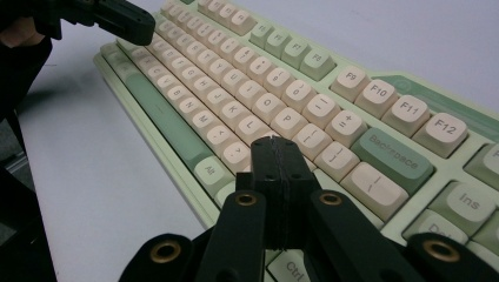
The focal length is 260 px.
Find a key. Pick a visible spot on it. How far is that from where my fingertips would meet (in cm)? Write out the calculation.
Where the fingertips would meet: at (269, 155), depth ~ 11.2 cm
Key: at (443, 134), depth ~ 12.6 cm
Ahead = object depth - fingertip depth = 12.6 - 11.2 = 1.4 cm
Right of the fingertips ~ 8.8 cm
Down from the fingertips ~ -1.0 cm
Straight-line distance = sqrt(ahead**2 + right**2 + down**2) = sqrt(1.4**2 + 8.8**2 + (-1.0)**2) = 9.0 cm
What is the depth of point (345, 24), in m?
0.24
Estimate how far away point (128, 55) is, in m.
0.24
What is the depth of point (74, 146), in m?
0.23
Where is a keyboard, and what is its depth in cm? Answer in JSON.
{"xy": [231, 82], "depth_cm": 18.3}
